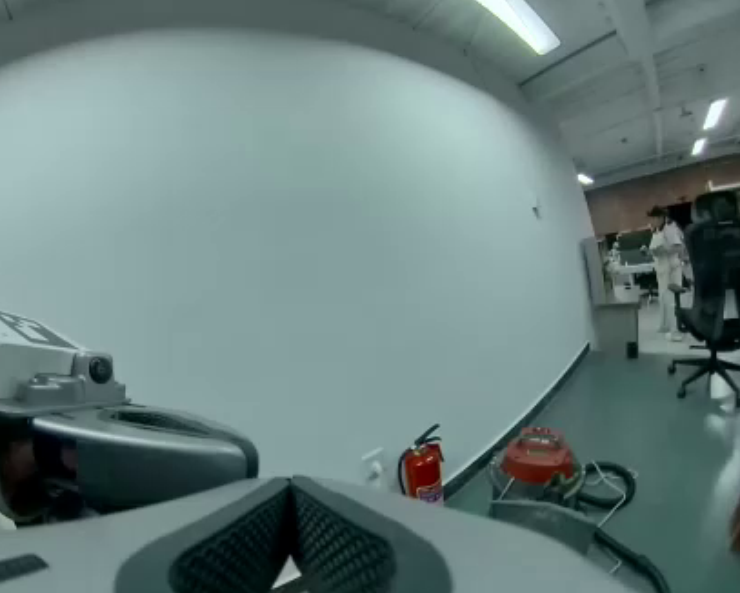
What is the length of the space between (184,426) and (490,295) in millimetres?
1458

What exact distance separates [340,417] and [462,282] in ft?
2.63

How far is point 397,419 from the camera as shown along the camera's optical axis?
963mm

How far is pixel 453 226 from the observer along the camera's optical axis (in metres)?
1.29

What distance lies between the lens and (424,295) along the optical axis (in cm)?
111.4

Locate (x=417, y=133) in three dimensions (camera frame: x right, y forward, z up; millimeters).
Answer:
(253, 1285, 773)

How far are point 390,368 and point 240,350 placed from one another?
0.53 meters

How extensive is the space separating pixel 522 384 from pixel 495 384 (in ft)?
1.03

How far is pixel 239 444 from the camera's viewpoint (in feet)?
0.30

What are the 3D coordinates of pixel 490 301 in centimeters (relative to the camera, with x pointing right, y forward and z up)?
(59.4, 138.0, -1.2)

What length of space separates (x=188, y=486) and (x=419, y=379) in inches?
40.77

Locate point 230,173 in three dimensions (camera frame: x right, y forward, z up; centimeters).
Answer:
(-40.6, 75.0, 39.7)

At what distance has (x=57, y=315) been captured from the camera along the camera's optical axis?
40.7cm

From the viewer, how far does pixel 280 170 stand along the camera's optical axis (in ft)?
2.79

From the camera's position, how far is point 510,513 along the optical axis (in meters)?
0.73

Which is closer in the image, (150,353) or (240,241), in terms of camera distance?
(150,353)

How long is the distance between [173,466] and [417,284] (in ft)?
3.49

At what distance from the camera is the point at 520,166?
1.91 meters

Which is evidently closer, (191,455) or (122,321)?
(191,455)

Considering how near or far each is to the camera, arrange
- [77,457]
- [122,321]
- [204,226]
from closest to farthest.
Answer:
[77,457]
[122,321]
[204,226]

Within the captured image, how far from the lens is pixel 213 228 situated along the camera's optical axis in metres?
0.70

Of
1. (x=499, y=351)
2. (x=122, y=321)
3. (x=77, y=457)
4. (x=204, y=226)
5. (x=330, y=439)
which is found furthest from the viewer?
(x=499, y=351)

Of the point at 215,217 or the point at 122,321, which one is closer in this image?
the point at 122,321
